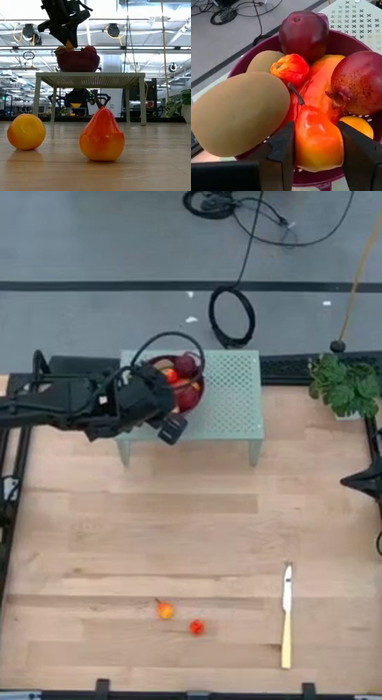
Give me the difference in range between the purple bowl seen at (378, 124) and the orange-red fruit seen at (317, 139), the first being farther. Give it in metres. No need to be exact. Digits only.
0.04
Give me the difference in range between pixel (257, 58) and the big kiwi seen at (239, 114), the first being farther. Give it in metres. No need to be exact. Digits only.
0.06
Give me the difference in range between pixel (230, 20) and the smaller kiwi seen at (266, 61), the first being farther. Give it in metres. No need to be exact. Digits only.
1.85
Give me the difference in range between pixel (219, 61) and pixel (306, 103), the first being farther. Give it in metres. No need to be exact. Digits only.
1.62
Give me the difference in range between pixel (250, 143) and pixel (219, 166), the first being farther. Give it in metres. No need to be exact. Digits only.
0.08
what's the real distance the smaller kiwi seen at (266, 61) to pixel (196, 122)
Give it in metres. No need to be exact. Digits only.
0.08
